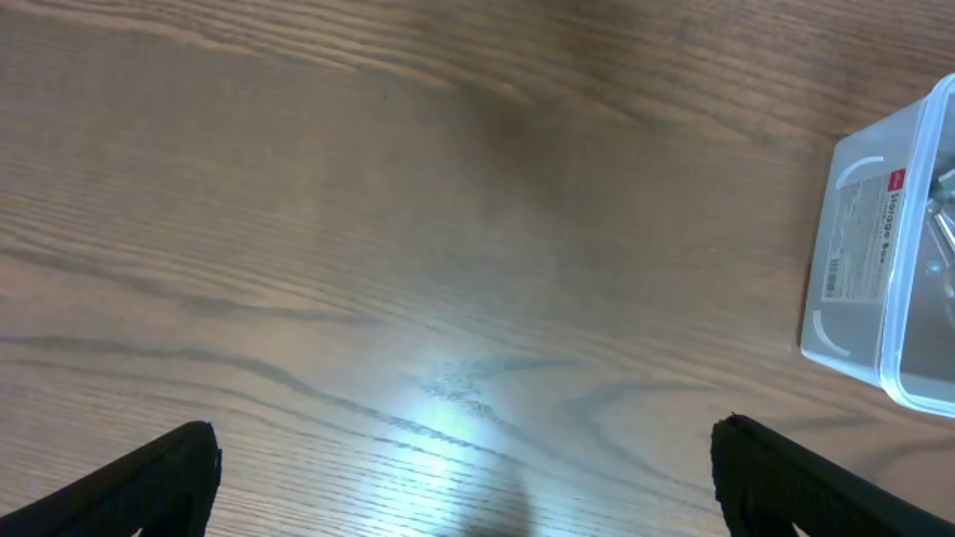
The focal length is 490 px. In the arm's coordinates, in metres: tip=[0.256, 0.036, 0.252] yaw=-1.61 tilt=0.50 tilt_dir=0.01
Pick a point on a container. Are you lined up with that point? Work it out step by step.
Container: at (881, 293)
Spot straight below the gripper: (487, 330)
Error right in the image ≈ 0.217 m
Error up in the image ≈ 0.031 m
Image right, in the arm's axes = (cos(yaw), sin(yaw)) = (cos(-1.61), sin(-1.61)) = (-0.039, -0.999)
Image up, in the arm's axes = (-sin(yaw), cos(yaw)) = (0.999, -0.039)
Move = error right × image right + error up × image up = 0.217 × (-0.039, -0.999) + 0.031 × (0.999, -0.039) = (0.023, -0.218) m
Target = tip + move = (0.256, 0.036) + (0.023, -0.218) = (0.279, -0.182) m
Length of the move = √(0.023² + (-0.218)²) = 0.219 m
Lined up (within 0.02 m)? 0.219 ≥ 0.02, so no
